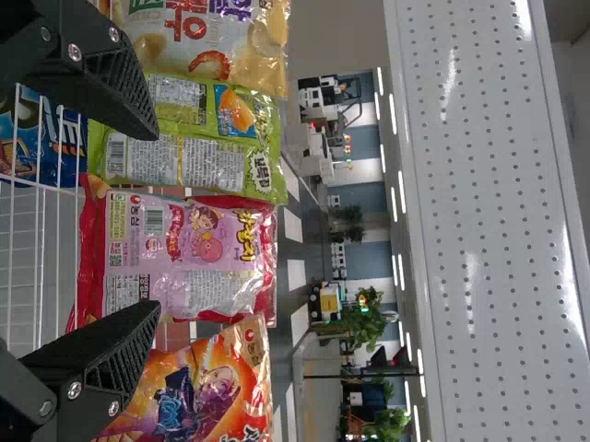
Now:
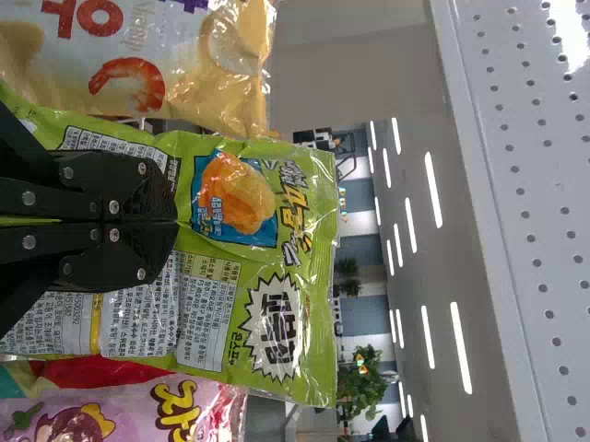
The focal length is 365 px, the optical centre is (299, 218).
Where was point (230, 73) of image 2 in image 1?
[265, 56]
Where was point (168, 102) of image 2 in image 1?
[231, 75]
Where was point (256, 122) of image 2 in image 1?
[280, 85]
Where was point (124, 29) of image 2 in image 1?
[207, 34]
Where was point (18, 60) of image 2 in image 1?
[152, 54]
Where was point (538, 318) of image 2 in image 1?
[426, 188]
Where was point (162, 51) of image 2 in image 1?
[228, 45]
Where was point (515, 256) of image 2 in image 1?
[418, 158]
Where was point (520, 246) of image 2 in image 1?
[421, 153]
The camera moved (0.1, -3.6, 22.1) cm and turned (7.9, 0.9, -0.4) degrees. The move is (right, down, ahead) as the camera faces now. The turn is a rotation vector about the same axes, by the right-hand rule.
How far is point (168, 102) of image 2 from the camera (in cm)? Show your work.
In image 1: (231, 75)
Lens distortion: small
With the camera's turn undone = (231, 75) rotated by (-7.9, -0.9, 0.4) degrees = (229, 130)
Shift in x = 229 - 168 = 61 px
Pixels from centre = 229 - 299 = -70 px
Depth = (focal length * move right - pixels from centre * move ahead) / shift = (365 * 0.1 - (-70) * 22.1) / 61 = (36.5 - (-1547)) / 61 = 1583.5 / 61 = 26.0 cm
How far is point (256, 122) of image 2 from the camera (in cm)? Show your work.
In image 1: (280, 85)
Lens distortion: small
With the camera's turn undone = (280, 85) rotated by (-7.9, -0.9, 0.4) degrees = (276, 139)
Shift in x = 276 - 256 = 20 px
Pixels from centre = 276 - 299 = -23 px
Depth = (focal length * move right - pixels from centre * move ahead) / shift = (365 * 0.1 - (-23) * 22.1) / 20 = (36.5 - (-508.3)) / 20 = 544.8 / 20 = 27.2 cm
